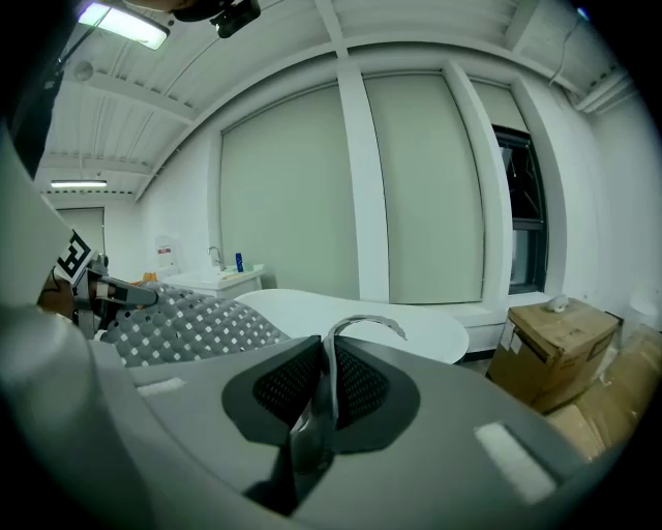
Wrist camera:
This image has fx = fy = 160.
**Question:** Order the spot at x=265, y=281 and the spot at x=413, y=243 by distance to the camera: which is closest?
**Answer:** Looks like the spot at x=413, y=243.

